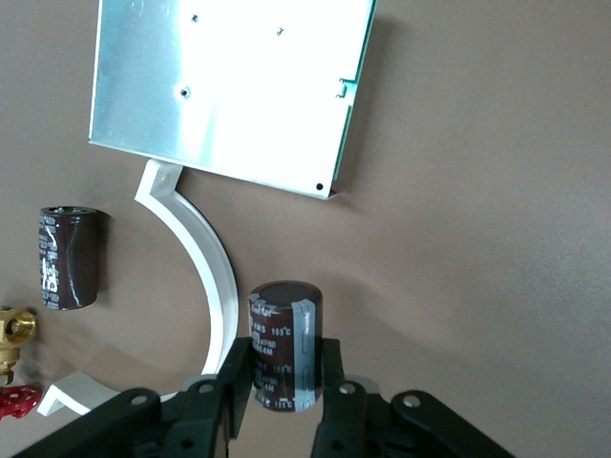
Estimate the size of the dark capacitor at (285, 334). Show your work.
True size ≈ 5.2 cm
Endpoints: (285, 281), (285, 411)
Size in the image = 411 - 281 = 130 px
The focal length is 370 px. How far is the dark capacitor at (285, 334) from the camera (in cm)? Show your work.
Depth = focal length · true size / size in the image = 370 · 5.2 / 130 = 14.8 cm
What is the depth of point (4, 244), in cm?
26.1
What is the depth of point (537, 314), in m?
0.195
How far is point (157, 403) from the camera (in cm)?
11.0
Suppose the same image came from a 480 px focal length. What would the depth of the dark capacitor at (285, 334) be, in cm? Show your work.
Depth = focal length · true size / size in the image = 480 · 5.2 / 130 = 19.2 cm
